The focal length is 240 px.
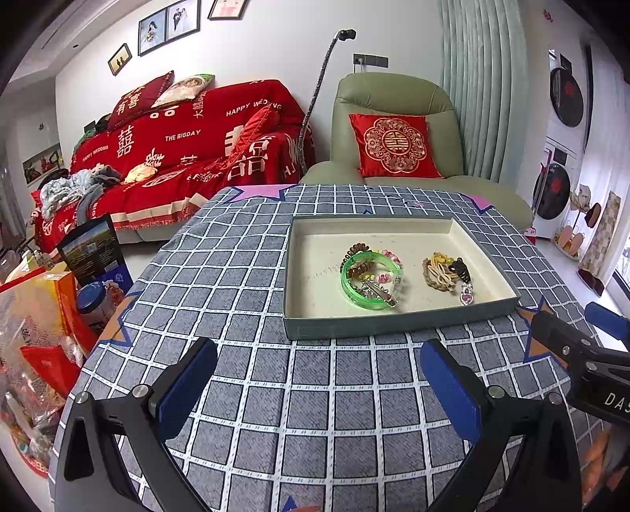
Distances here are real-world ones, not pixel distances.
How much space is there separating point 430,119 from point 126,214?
70.49 inches

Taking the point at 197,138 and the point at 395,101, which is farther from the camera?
the point at 197,138

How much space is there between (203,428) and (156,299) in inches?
7.72

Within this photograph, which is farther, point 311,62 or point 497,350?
point 311,62

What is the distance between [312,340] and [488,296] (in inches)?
9.61

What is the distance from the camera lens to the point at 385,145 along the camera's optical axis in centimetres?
99.6

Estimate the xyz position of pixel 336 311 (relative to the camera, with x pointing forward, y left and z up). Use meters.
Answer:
(0.265, -0.020, -0.046)

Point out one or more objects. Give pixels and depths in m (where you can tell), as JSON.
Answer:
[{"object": "phone stand pole", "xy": [319, 83], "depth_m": 0.710}, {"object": "shallow grey-green tray", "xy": [398, 324], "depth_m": 0.226}, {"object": "table", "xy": [276, 414], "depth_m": 0.176}, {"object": "pink gem charm", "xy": [467, 295], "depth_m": 0.263}, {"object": "green bangle", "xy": [356, 286]}, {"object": "braided bracelet", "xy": [435, 278]}]

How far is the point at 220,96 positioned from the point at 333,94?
30.99 inches

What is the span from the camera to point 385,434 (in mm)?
158

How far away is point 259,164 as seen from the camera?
90.3 centimetres

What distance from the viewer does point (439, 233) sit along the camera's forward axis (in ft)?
1.308

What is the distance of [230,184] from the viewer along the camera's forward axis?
94.8cm

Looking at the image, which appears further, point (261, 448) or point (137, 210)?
point (137, 210)

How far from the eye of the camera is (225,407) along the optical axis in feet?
0.583

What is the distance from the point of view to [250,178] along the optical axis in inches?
36.45

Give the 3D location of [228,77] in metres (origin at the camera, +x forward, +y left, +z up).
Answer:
(1.319, 0.675, 1.451)

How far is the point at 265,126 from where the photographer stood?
100.3 centimetres
